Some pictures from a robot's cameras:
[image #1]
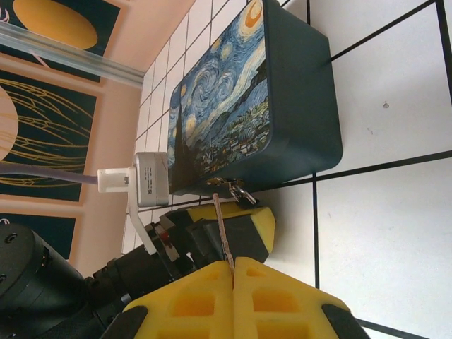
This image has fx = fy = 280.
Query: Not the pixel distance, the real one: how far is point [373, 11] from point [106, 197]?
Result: It's about 0.736 meters.
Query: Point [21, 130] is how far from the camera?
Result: Looks like 0.690 meters.
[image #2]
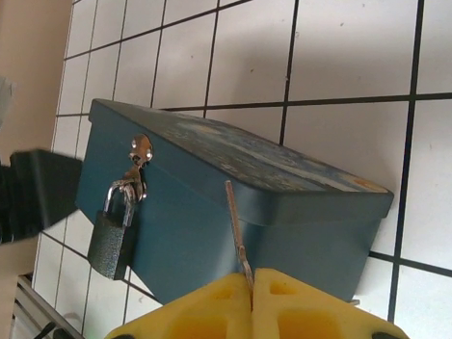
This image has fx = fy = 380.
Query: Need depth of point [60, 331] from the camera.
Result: Approximately 0.547 meters.
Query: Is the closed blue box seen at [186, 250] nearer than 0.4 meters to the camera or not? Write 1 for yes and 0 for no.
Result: 1
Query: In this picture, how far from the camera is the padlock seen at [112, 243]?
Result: Estimated at 0.202 meters.
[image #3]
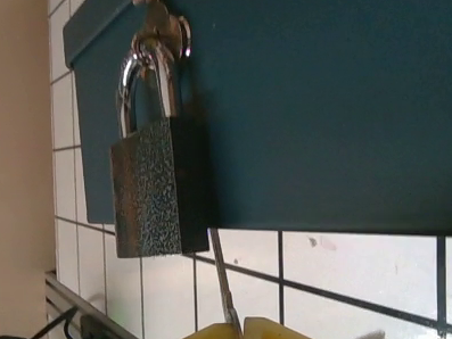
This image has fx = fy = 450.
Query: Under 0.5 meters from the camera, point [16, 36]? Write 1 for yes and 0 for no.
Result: 0
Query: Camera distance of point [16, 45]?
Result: 0.700 meters or so.
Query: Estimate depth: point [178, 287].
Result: Estimated at 0.371 meters.
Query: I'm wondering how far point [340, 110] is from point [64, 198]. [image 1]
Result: 0.712 meters or so.
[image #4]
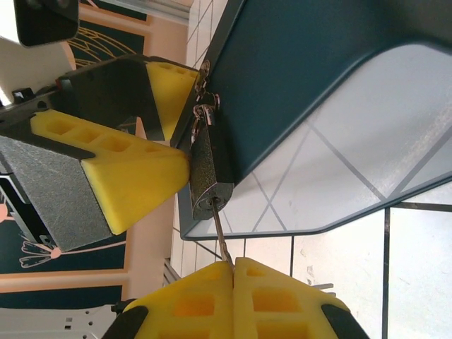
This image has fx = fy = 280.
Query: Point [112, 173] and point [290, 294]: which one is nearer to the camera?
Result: point [290, 294]
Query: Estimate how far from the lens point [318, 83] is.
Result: Point [318, 83] sits about 0.070 meters away.
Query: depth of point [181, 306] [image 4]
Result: 0.070 meters or so.
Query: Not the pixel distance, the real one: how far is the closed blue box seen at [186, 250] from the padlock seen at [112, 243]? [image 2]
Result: roughly 0.053 meters
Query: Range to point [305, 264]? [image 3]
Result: About 0.249 meters.
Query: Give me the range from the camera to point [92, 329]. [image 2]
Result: Its depth is about 0.498 meters.
